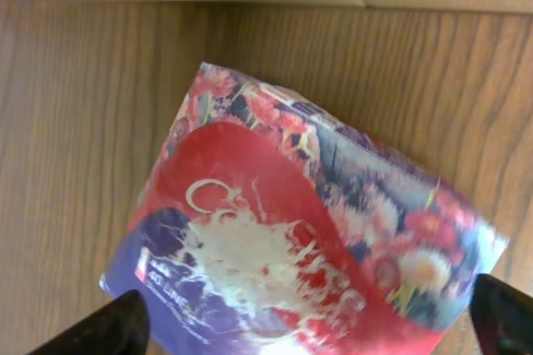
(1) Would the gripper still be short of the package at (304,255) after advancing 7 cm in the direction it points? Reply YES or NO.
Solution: NO
